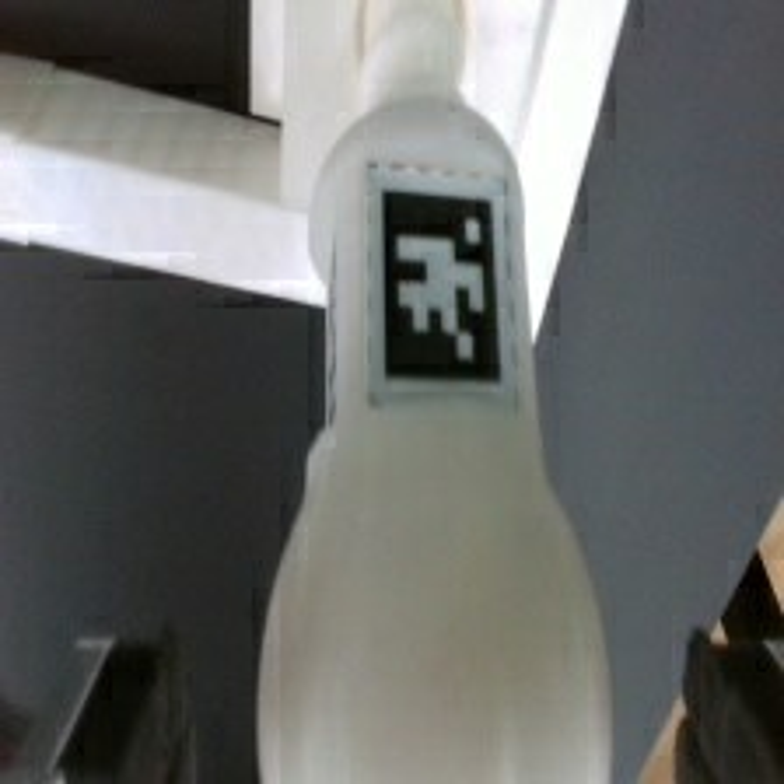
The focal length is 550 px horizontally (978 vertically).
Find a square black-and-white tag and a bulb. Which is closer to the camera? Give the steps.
Square black-and-white tag: at (439, 264), depth ≈ 9.5 cm
Bulb: at (435, 617), depth ≈ 7.4 cm
Depths: 7.4 < 9.5
Closer: bulb
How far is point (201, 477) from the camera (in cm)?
25.7
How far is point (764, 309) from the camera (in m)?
0.238
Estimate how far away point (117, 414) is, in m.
0.241
